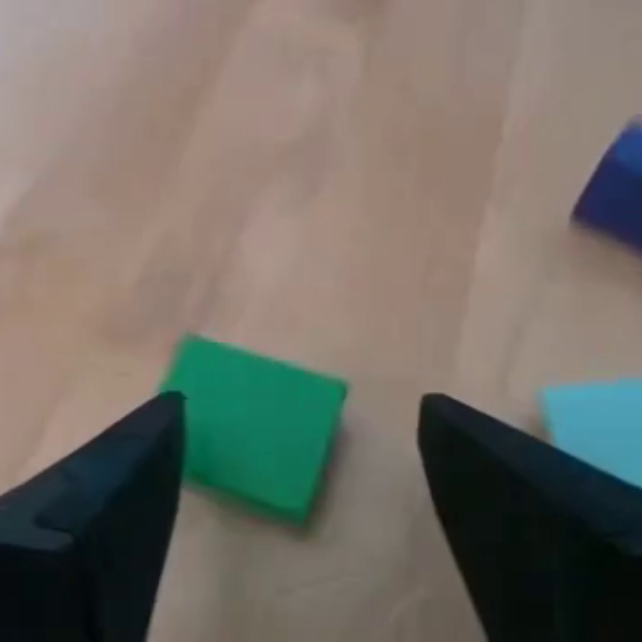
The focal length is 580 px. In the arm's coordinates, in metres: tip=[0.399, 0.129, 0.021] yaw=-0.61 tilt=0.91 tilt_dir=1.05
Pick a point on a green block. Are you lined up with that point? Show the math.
Green block: at (255, 428)
Where the gripper would land if lowered vertically: (305, 438)
Gap right in the image ≈ -0.010 m
Gap up in the image ≈ 0.003 m
Image right, in the arm's axes = (cos(yaw), sin(yaw)) = (cos(-0.61), sin(-0.61)) = (0.820, -0.573)
Image up, in the arm's axes = (-sin(yaw), cos(yaw)) = (0.573, 0.820)
Move = gap right × image right + gap up × image up = -0.010 × (0.820, -0.573) + 0.003 × (0.573, 0.820) = (-0.006, 0.008) m
Target = tip + move = (0.399, 0.129) + (-0.006, 0.008) = (0.393, 0.137) m
Length of the move = √((-0.006)² + 0.008²) = 0.010 m
Lined up (within 0.02 m)? 0.010 < 0.02, so yes
